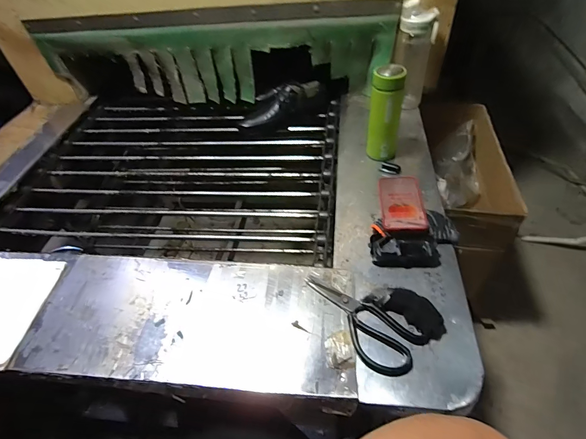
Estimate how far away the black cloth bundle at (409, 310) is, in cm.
52.8
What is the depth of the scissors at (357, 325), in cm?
52.0
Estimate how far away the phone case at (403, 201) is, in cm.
66.8
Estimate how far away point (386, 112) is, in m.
0.70
